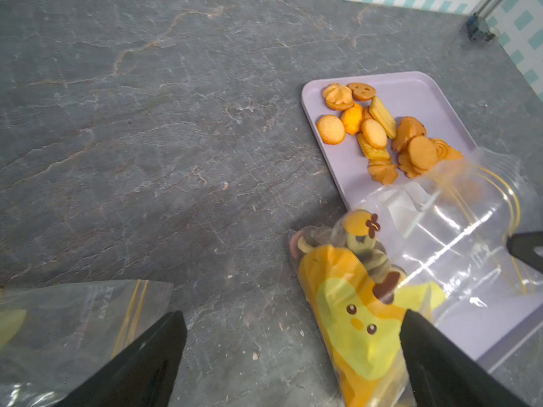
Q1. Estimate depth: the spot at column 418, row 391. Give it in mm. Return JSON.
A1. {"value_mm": 81}

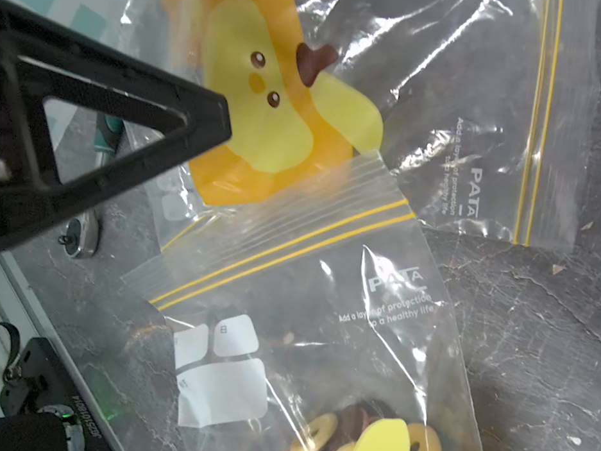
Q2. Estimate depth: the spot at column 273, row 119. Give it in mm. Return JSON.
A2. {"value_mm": 244}

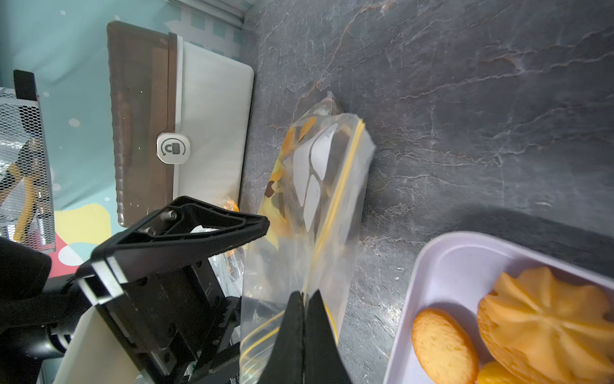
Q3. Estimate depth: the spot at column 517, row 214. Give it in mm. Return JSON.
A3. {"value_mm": 117}

